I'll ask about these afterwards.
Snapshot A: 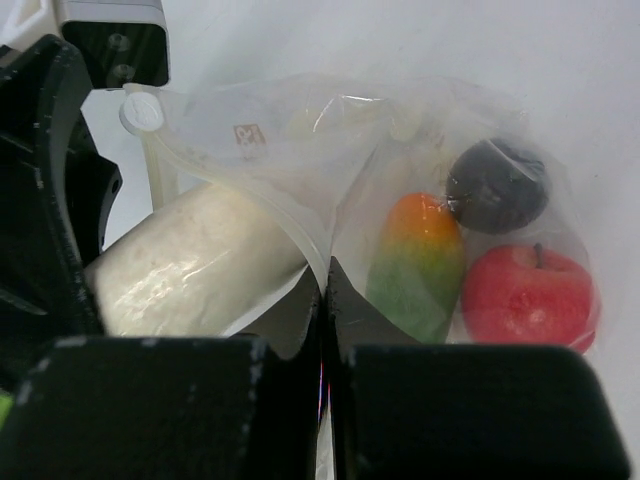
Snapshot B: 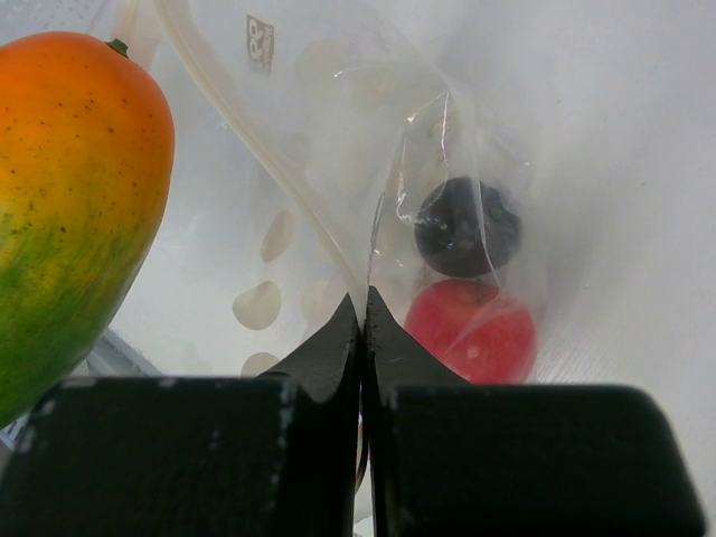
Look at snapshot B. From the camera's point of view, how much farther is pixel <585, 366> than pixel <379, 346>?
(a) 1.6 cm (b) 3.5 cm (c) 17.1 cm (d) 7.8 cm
c
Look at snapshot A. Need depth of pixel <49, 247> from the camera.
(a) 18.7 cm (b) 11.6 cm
b
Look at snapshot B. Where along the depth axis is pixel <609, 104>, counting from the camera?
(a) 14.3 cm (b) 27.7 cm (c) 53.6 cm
b
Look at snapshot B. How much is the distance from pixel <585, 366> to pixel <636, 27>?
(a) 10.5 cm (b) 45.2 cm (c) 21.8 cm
c
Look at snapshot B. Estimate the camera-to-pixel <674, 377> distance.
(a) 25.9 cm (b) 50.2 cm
a
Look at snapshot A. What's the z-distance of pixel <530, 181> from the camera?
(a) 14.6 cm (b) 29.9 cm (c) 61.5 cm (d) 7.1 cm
b
